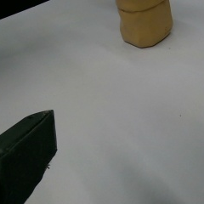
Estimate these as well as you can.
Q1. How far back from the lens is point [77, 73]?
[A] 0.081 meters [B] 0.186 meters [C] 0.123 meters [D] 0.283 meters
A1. D

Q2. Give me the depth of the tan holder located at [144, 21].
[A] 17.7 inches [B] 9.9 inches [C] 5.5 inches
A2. B

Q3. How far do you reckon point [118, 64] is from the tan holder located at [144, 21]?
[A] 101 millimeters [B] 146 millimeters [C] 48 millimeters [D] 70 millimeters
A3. D

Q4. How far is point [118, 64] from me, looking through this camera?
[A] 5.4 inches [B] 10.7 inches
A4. B

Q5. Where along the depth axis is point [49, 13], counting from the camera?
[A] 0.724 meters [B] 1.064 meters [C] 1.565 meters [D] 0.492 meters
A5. D

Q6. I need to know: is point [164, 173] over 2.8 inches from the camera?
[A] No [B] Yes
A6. B

